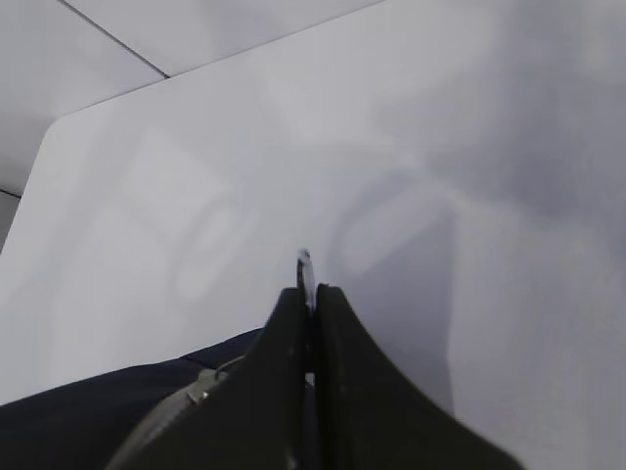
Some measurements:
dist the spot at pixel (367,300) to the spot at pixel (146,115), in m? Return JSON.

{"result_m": 0.337}

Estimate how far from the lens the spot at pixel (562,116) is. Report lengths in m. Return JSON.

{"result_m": 0.279}

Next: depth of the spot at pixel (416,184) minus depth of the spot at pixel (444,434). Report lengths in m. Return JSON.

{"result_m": 0.251}

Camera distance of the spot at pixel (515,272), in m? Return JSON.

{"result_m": 0.263}

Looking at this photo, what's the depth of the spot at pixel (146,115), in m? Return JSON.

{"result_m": 0.511}

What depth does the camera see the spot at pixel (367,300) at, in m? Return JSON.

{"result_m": 0.305}

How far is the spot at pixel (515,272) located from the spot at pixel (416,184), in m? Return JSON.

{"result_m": 0.084}

